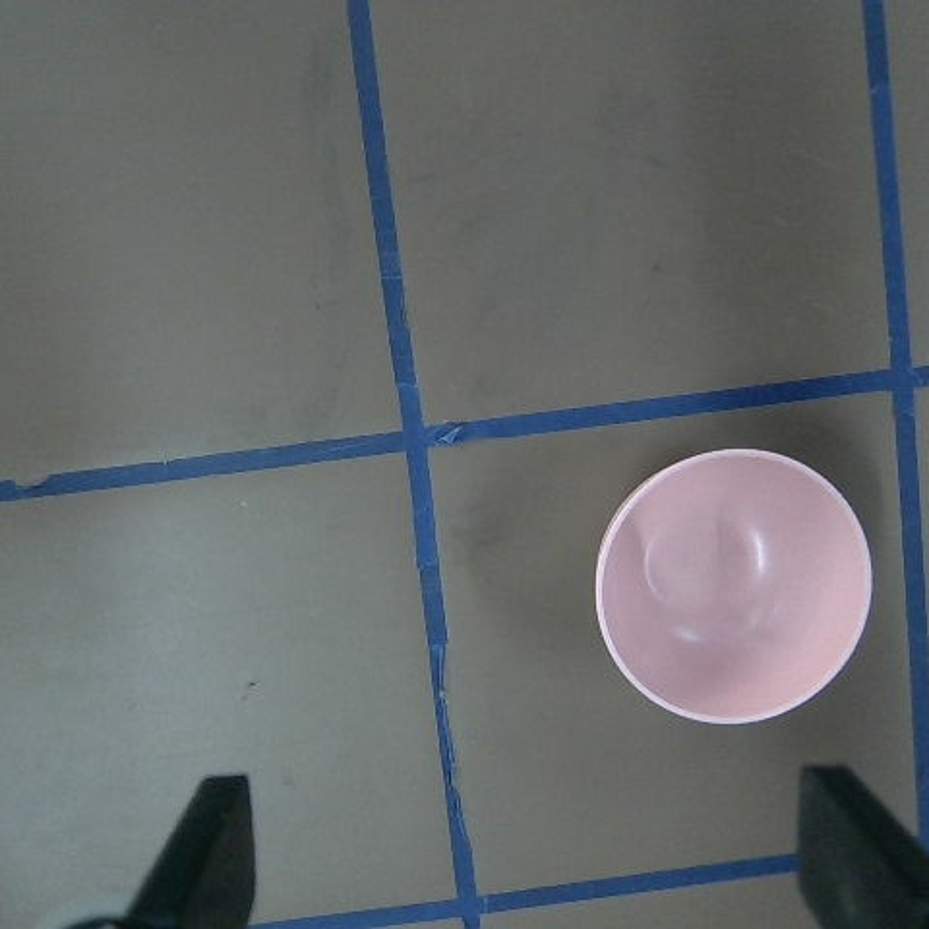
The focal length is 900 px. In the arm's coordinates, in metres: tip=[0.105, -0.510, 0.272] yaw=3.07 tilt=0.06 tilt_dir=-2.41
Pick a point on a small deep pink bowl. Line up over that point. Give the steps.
Small deep pink bowl: pixel (734, 587)
Spot straight below the gripper: (460, 554)
Gap right in the image ≈ 0.133 m
Gap up in the image ≈ -0.020 m
Image right, in the arm's axes = (cos(yaw), sin(yaw)) = (cos(3.07), sin(3.07)) = (-0.997, 0.072)
Image up, in the arm's axes = (-sin(yaw), cos(yaw)) = (-0.072, -0.997)
Move = gap right · image right + gap up · image up = 0.133 · (-0.997, 0.072) + (-0.020) · (-0.072, -0.997) = (-0.131, 0.030) m
Goal = tip + move = (0.105, -0.510) + (-0.131, 0.030) = (-0.026, -0.480) m
Length of the move = √((-0.131)² + 0.030²) = 0.134 m
Lined up already (within 0.02 m)? 0.134 ≥ 0.02, so no
